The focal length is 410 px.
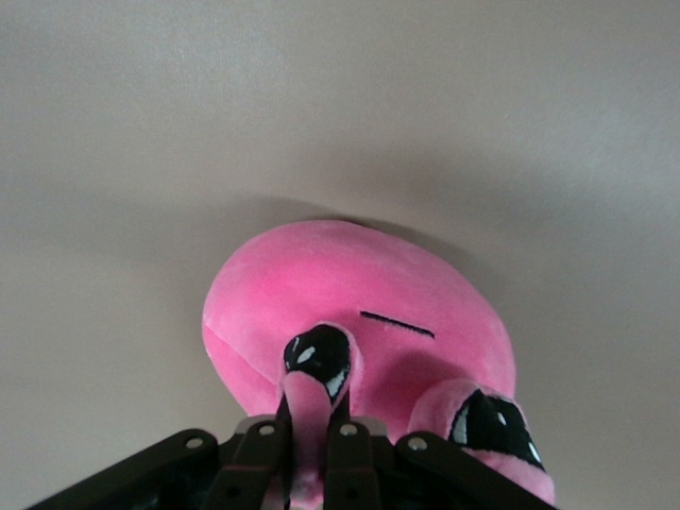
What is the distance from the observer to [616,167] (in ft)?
0.941

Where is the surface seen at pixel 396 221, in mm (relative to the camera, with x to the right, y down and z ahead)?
(39, -28, 300)

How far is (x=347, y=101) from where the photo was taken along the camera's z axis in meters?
0.272

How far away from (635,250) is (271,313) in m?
0.283

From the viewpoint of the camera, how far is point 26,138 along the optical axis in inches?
10.99

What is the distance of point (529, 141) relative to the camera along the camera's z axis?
0.281 meters

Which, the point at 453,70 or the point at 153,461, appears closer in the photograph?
the point at 153,461

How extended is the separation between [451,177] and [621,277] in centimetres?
15.9

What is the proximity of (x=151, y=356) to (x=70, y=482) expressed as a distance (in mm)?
172

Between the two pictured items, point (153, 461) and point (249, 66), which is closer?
point (153, 461)

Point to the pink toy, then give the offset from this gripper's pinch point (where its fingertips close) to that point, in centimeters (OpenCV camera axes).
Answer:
[351, 281], offset (1.4, -5.2, 3.0)

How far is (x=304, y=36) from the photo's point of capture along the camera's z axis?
258 mm

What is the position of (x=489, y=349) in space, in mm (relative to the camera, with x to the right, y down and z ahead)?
(69, 42, 195)

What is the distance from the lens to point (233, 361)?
19.0 cm

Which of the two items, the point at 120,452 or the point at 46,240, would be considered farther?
the point at 120,452

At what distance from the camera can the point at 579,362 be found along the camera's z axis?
1.124ft

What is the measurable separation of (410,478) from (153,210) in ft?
0.860

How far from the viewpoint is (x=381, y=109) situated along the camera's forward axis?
0.273m
